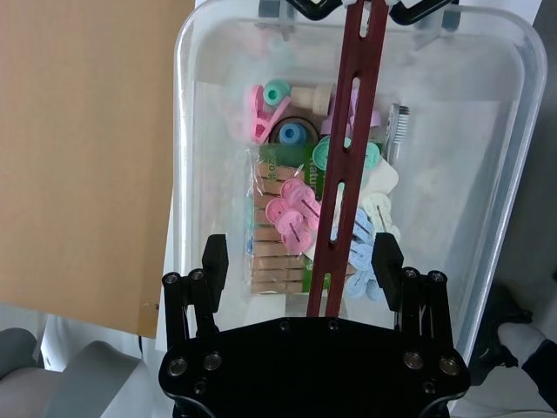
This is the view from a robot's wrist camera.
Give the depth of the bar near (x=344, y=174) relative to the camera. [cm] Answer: Approximately 17.5 centimetres
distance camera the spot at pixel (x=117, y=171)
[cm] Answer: Approximately 40.2 centimetres
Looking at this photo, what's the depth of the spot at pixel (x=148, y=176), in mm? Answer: Approximately 400 millimetres
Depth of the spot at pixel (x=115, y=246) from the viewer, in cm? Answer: Approximately 42.9 centimetres
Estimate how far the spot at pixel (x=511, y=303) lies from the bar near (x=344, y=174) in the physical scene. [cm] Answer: Approximately 95.0 centimetres
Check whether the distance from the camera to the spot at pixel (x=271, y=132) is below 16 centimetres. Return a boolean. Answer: False
